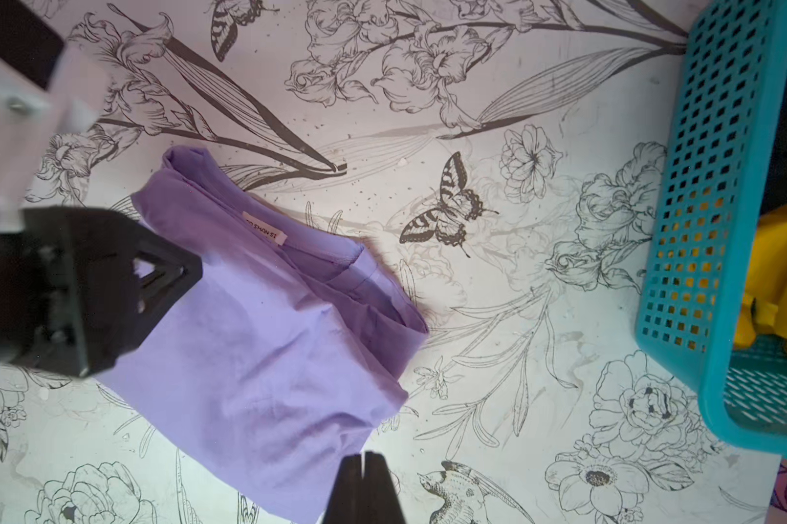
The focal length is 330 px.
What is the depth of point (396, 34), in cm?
29.3
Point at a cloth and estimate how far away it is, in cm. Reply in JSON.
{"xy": [263, 373], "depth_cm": 28.6}
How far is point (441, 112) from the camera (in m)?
0.298
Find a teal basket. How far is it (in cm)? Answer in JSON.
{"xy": [719, 113], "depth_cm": 24.0}
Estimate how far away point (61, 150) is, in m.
0.303
